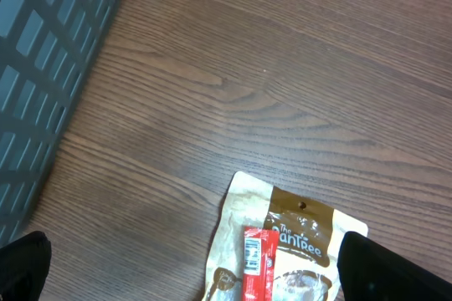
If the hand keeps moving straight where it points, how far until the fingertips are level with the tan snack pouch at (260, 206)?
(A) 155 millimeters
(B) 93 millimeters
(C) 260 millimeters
A
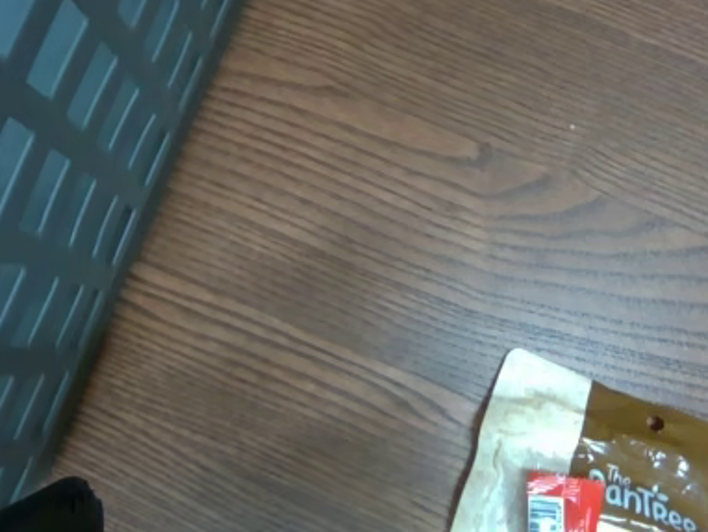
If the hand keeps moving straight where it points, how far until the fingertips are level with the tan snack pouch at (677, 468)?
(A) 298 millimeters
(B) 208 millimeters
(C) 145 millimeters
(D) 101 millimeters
C
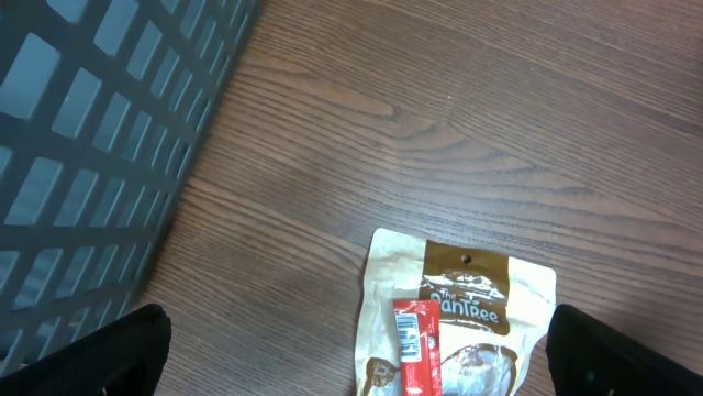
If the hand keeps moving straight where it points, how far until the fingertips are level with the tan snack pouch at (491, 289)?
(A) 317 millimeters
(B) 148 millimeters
B
